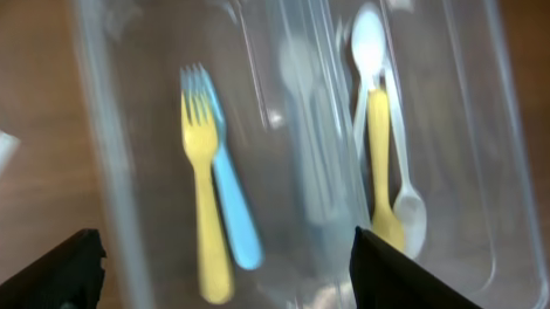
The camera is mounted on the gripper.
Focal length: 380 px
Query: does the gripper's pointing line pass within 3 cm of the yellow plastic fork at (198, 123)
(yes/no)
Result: no
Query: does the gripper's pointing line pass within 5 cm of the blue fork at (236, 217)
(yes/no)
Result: no
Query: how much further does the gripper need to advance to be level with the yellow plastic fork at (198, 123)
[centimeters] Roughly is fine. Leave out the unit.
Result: 18
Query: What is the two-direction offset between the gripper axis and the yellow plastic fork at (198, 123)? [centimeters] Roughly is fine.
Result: left 2; down 6
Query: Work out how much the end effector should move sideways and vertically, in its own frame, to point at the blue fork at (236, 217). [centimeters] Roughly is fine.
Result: right 1; down 13
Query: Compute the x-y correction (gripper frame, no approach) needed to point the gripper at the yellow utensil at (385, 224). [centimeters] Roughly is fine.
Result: right 13; down 15
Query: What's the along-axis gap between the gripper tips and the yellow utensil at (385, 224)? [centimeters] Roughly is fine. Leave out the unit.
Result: 18
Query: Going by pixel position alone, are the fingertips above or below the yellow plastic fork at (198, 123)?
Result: below
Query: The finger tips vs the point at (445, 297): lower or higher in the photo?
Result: higher
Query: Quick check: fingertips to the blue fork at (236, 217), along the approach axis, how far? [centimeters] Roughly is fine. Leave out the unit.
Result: 15
